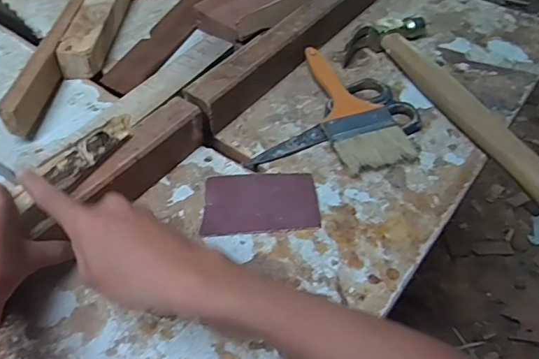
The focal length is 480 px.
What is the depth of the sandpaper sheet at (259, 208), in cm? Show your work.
Edge pixels: (203, 207), (317, 198)
True size across the line of sight ≈ 10.5 cm
Apparent size = √((317 - 203)² + (207 - 198)²) = 114 px
Depth = focal length · true size / apparent size = 480 · 10.5 / 114 = 44.2 cm
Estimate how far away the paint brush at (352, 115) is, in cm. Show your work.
Edge pixels: (306, 48), (394, 163)
True size across the line of sight ≈ 15.4 cm
Apparent size = √((394 - 306)² + (163 - 48)²) = 145 px
Depth = focal length · true size / apparent size = 480 · 15.4 / 145 = 51.0 cm
